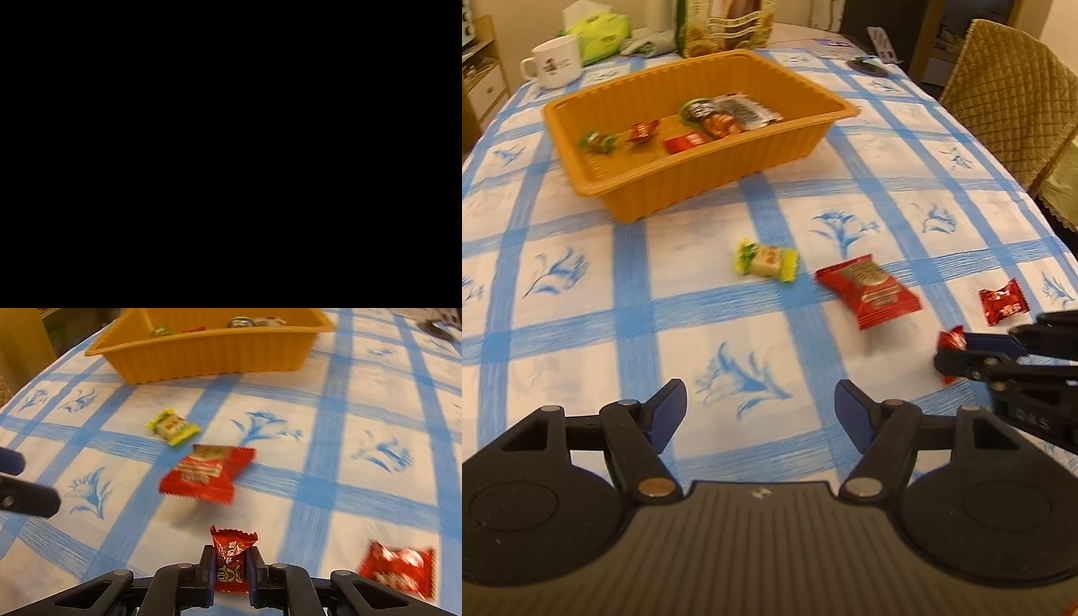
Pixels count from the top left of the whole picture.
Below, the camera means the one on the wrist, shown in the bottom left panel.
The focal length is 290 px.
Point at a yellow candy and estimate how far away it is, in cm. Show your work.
Location: (173, 426)
Opposite edges: (164, 440), (180, 417)
Span in pixels = √((180 − 164)² + (440 − 417)²) = 28 px
Real span ≈ 2.6 cm
Depth = focal length × real span / span in pixels = 290 × 2.6 / 28 = 26.9 cm
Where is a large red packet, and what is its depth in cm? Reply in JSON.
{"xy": [208, 473], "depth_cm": 18.1}
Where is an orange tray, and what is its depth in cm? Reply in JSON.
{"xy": [208, 352], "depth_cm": 28.8}
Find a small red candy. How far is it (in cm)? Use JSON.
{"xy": [231, 560], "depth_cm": 12.8}
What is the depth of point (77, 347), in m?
0.478
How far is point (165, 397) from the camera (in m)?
0.302
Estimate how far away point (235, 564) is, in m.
0.127
